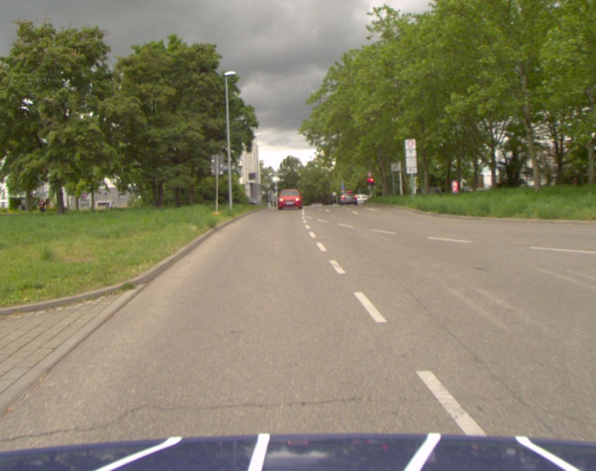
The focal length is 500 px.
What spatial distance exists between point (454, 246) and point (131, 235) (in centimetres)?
905

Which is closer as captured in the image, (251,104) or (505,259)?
(505,259)

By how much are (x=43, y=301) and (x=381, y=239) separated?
31.6 ft

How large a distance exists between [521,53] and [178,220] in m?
18.4

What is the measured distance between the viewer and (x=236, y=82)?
110 ft

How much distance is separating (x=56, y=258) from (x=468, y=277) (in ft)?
24.9

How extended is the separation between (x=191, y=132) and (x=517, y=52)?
17.5m

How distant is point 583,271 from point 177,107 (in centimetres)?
2531

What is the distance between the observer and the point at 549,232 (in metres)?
15.3

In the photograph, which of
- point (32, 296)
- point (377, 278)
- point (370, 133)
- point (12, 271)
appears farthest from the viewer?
point (370, 133)

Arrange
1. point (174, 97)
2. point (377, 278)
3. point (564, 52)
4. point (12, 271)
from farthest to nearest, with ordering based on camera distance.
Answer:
point (174, 97), point (564, 52), point (12, 271), point (377, 278)

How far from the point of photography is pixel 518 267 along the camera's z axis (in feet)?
31.5

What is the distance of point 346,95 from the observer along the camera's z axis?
137 feet

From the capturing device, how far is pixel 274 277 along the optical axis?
8920 millimetres

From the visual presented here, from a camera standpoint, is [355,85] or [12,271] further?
[355,85]

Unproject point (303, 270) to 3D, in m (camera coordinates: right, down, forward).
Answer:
(0.06, 0.62, 9.63)

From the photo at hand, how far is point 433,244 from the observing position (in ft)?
43.3

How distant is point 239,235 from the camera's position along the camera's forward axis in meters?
16.2

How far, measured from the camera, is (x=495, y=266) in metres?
9.75

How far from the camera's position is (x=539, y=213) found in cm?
1722

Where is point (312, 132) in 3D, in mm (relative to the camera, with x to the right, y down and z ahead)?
(1303, -11459, 54988)

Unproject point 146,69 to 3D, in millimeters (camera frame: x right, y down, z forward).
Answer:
(-8577, -9258, 26812)
